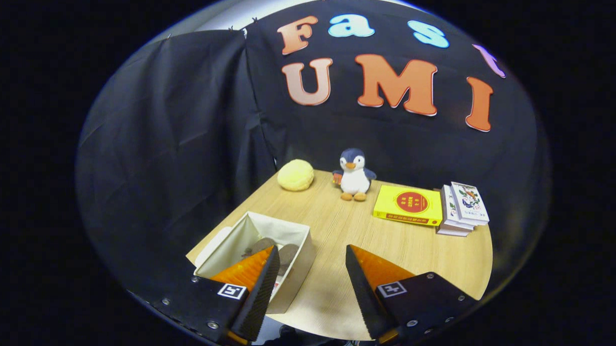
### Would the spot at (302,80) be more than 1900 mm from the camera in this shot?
No

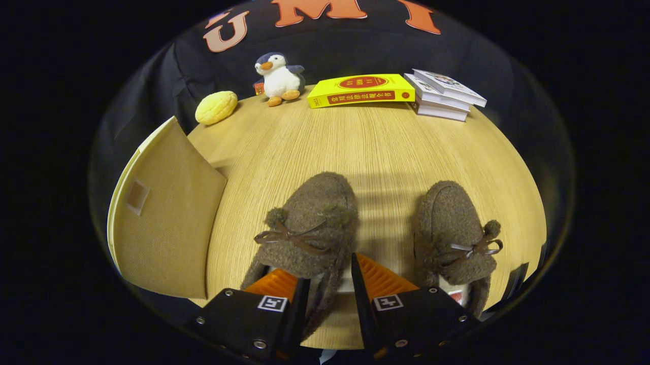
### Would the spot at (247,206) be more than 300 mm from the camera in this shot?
No

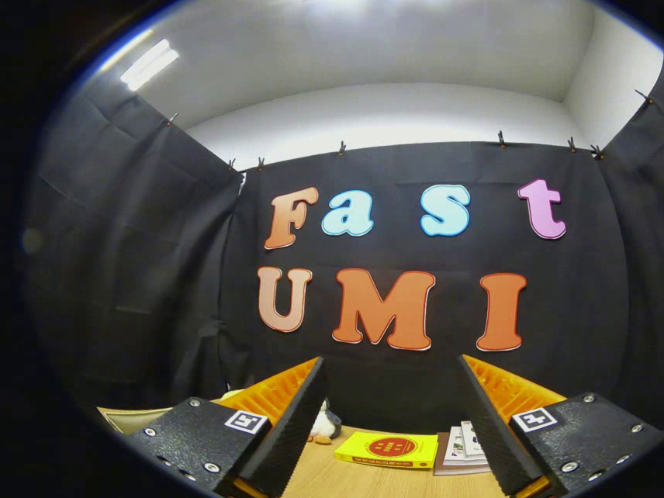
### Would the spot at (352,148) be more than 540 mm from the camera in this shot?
Yes

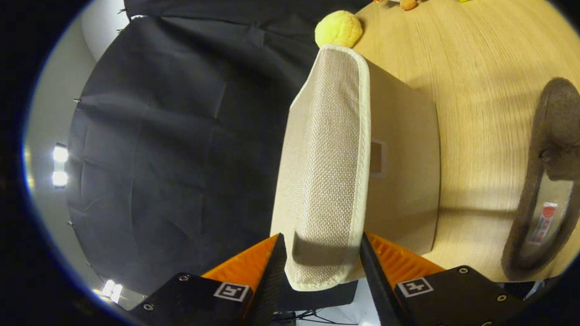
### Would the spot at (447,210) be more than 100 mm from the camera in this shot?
Yes

